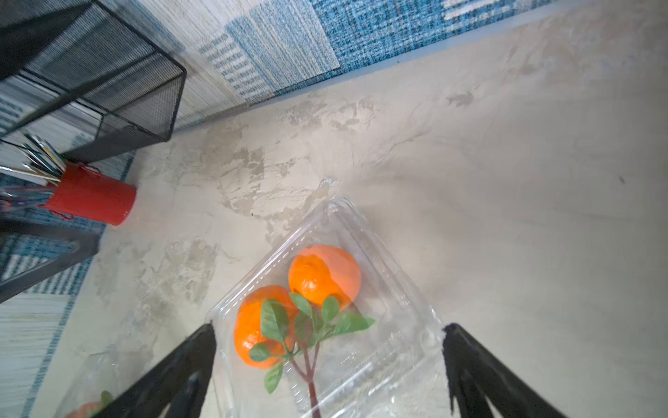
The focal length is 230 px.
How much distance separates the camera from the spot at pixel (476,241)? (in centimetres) roughly 19.7 centimetres
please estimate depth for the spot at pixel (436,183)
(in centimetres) roughly 22.6 centimetres
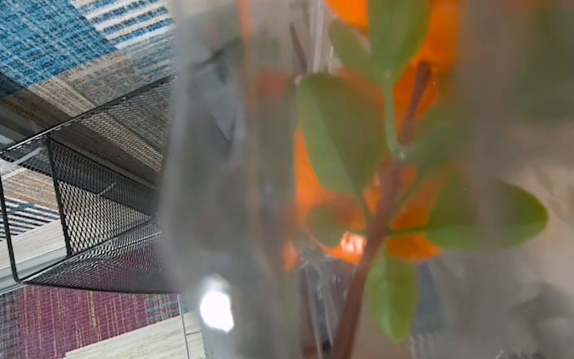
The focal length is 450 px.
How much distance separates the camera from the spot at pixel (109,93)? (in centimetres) roughly 47.8 centimetres
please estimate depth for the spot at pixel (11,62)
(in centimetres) roughly 40.4 centimetres
